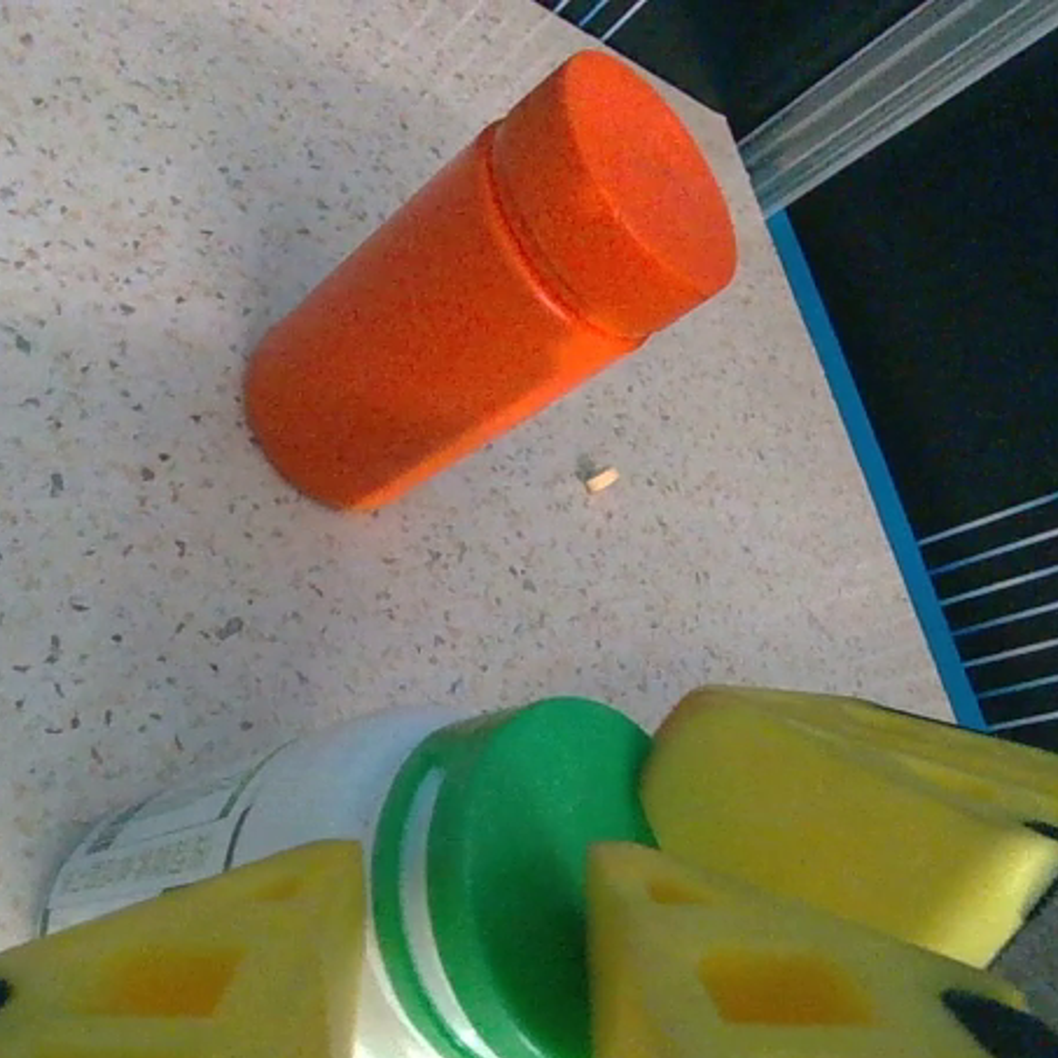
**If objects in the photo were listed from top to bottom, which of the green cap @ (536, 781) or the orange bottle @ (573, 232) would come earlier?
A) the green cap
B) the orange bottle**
B

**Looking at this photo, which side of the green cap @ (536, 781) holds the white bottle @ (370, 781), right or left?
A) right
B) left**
B

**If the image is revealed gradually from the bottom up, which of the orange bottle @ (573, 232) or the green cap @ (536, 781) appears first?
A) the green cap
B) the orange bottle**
A

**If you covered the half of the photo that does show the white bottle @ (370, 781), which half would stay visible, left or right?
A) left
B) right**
B

